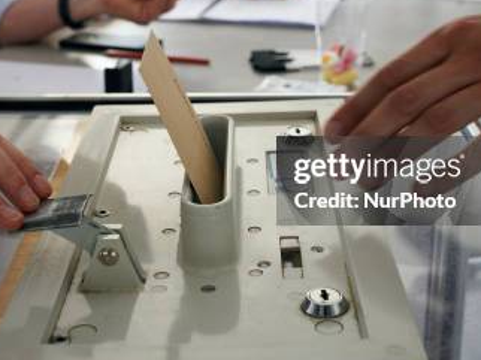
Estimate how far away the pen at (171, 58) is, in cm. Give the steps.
Edge pixels: (105, 52), (210, 62)
Physical span parallel to the image plane: about 17.8 cm
Span in the image = sqrt((210 - 105)^2 + (62 - 52)^2) = 105 px
Focal length: about 870 px
Distance = focal length * physical span / span in the image = 870 * 17.8 / 105 = 147.5 cm
